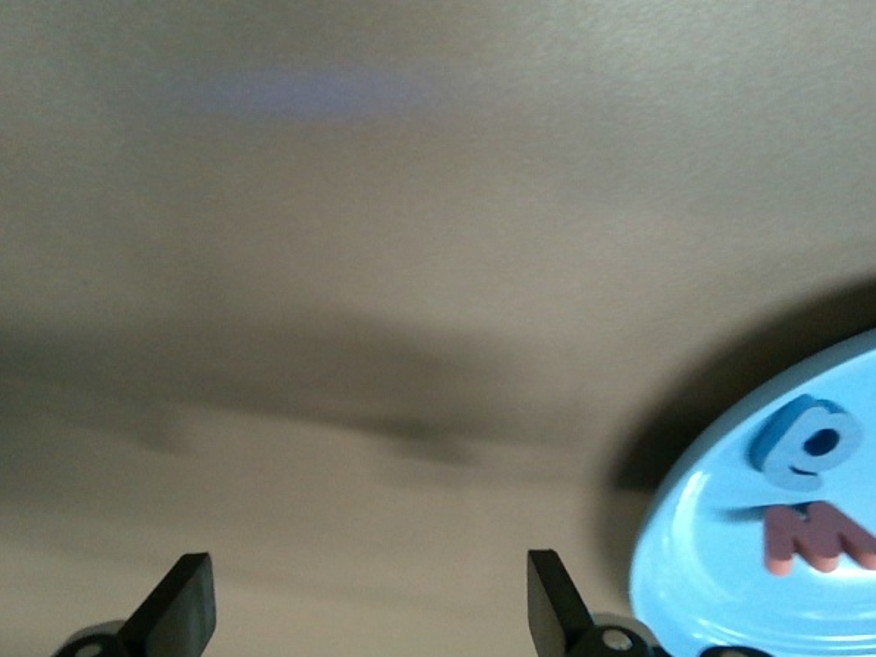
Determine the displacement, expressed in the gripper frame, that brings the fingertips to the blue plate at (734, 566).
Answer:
5.4 inches to the right, then 1.1 inches down, then 2.0 inches forward
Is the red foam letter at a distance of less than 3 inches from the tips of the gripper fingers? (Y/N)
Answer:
N
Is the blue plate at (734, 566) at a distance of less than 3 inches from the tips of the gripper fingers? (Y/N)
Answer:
N
